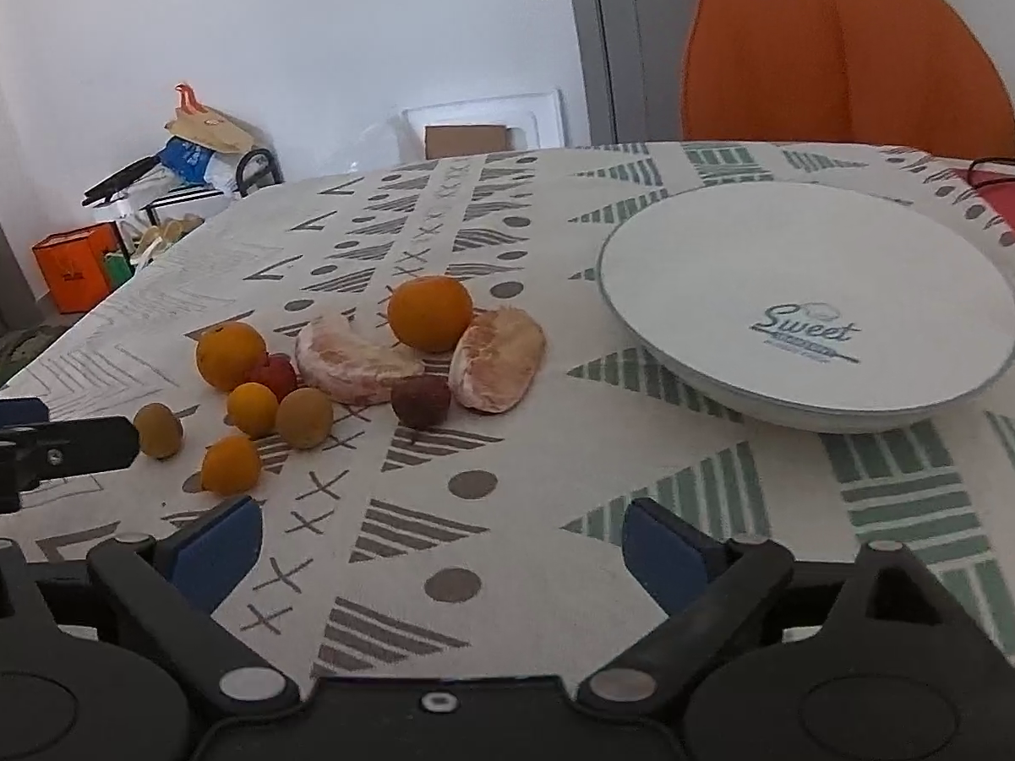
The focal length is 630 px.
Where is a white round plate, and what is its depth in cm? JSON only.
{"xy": [813, 307], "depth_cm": 27.1}
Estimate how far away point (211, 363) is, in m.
0.309
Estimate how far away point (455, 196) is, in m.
0.486
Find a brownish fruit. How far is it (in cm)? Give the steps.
Position in the image: (419, 399)
Edge pixels: (391, 402), (450, 402)
Size in pixels = 450 − 391 = 59 px
Real size ≈ 2.5 cm
Depth = focal length × real size ÷ size in pixels = 630 × 2.5 ÷ 59 = 26.7 cm
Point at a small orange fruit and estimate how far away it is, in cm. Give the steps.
Position in the image: (433, 307)
Edge pixels: (387, 315), (472, 315)
Size in pixels = 472 − 387 = 85 px
Real size ≈ 4.2 cm
Depth = focal length × real size ÷ size in pixels = 630 × 4.2 ÷ 85 = 31.1 cm
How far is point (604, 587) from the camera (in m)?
0.185
